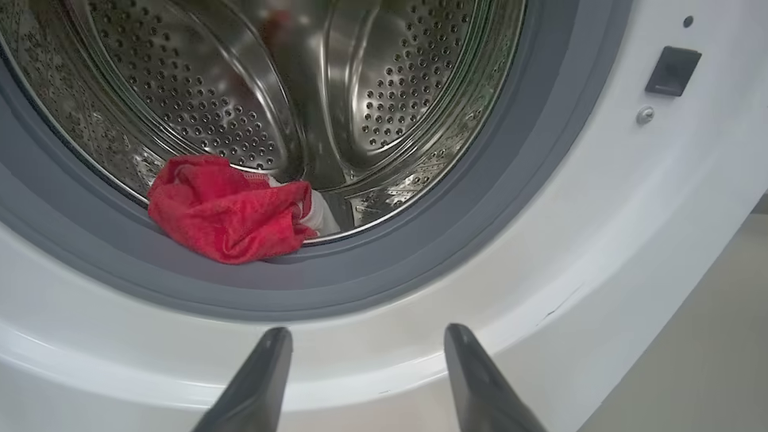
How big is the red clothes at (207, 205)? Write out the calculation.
True size ≈ 12.2 cm
Opposite edges: (149, 189), (315, 237)
Apparent size = √((315 − 149)² + (237 − 189)²) = 173 px
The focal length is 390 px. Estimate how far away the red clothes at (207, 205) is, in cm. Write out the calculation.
Depth = focal length × true size / apparent size = 390 × 12.2 / 173 = 27.5 cm
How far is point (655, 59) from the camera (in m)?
0.184
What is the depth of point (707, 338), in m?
0.694
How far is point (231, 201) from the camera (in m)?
0.267
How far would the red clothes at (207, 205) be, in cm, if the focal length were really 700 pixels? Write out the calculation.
Depth = focal length × true size / apparent size = 700 × 12.2 / 173 = 49.4 cm
